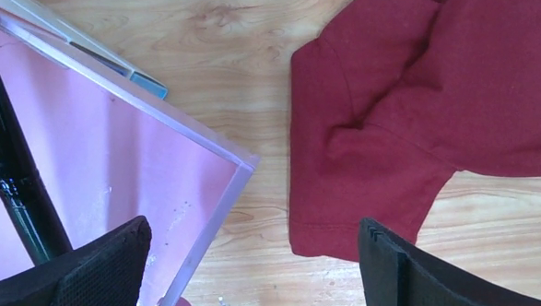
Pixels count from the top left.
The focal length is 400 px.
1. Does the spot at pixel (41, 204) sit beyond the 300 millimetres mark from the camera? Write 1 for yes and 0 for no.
0
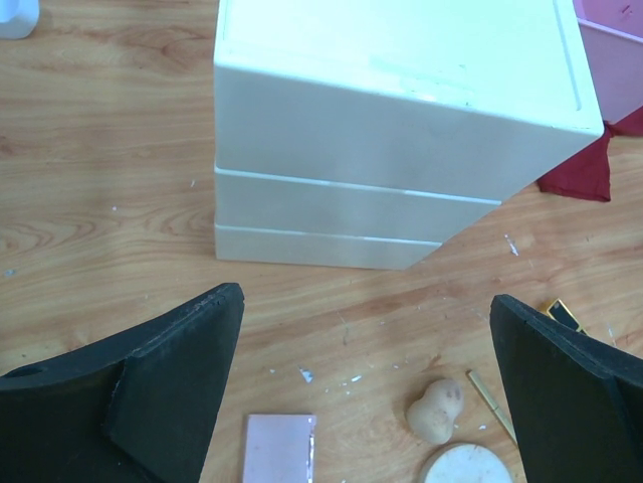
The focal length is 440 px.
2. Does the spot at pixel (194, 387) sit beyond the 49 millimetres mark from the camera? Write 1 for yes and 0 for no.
1
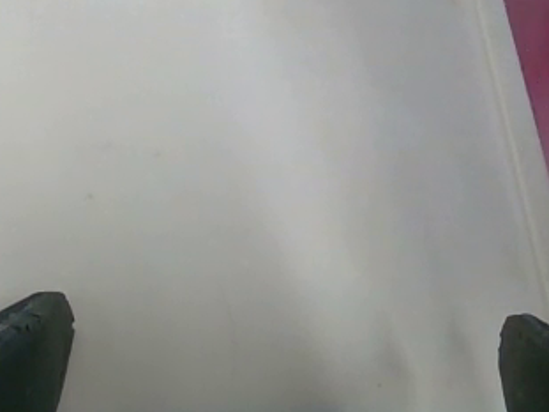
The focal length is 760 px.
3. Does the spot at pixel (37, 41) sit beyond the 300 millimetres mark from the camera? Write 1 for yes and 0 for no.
0
